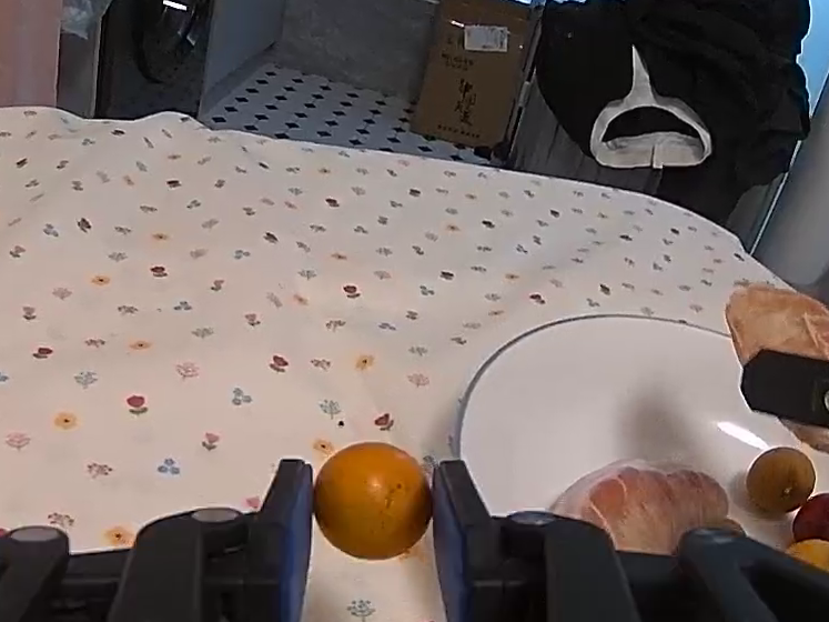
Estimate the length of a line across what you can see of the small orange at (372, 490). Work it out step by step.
Real size ~ 2.1 cm
Edge pixels: (372, 442), (372, 559)
Size in the image = 559 - 442 = 117 px
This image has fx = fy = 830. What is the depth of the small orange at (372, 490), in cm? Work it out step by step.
Depth = focal length * real size / size in the image = 830 * 2.1 / 117 = 14.9 cm
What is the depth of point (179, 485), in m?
0.254
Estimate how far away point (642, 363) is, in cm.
31.6
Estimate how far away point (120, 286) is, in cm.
33.4
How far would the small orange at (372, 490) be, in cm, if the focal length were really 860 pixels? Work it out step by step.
Depth = focal length * real size / size in the image = 860 * 2.1 / 117 = 15.4 cm
